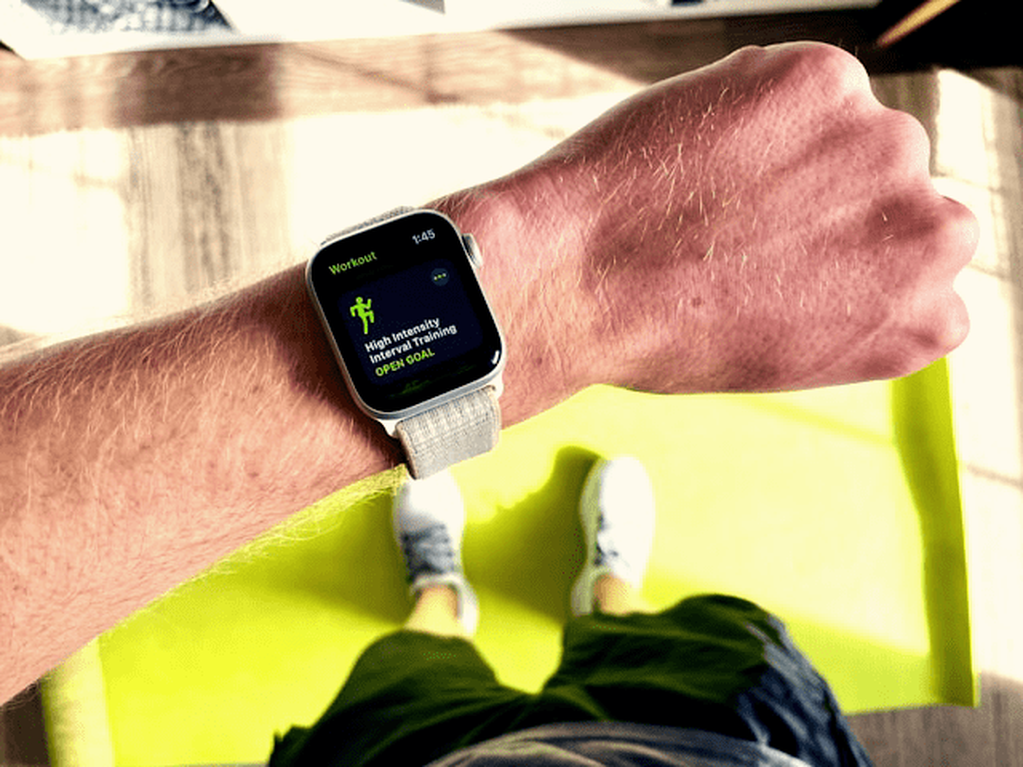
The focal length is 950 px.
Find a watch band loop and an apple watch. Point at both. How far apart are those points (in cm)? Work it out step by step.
Watch band loop: at (451, 432), depth ≈ 20.7 cm
Apple watch: at (414, 333), depth ≈ 20.5 cm
Difference in the image plane ≈ 2.3 cm
Depth difference = 20.7 − 20.5 = 0.2 cm
Straight-line distance = √(difference in the image plane² + depth difference²) = √(2.3² + 0.2²) = 2.3 cm
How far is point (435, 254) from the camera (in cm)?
20.8
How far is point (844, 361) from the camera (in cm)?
22.9
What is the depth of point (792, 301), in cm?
22.3
